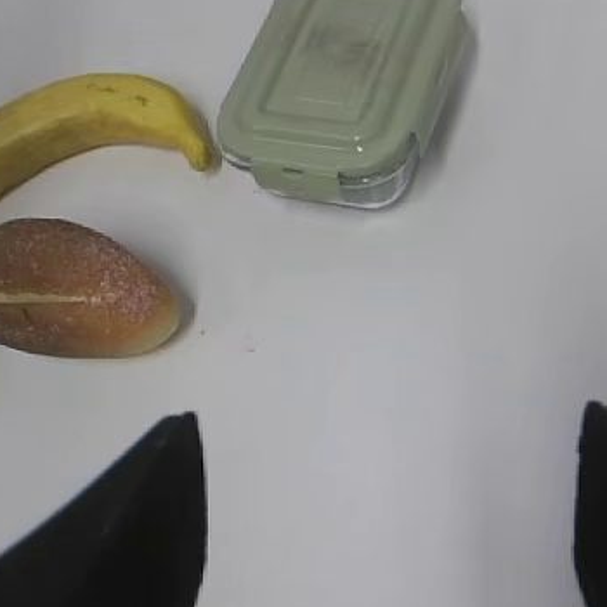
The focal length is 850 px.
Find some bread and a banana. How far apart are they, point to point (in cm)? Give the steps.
Bread: at (65, 288), depth ~ 38.1 cm
Banana: at (30, 143), depth ~ 47.5 cm
Offset in the image plane ~ 9.8 cm
Depth offset = 47.5 - 38.1 = 9.4 cm
Total distance = sqrt(offset in the image plane**2 + depth offset**2) = sqrt(9.8**2 + 9.4**2) = 13.6 cm
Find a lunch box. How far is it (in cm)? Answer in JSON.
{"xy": [342, 78], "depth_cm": 41.2}
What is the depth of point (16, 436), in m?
0.410
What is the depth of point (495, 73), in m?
0.475
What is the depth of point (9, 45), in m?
0.559
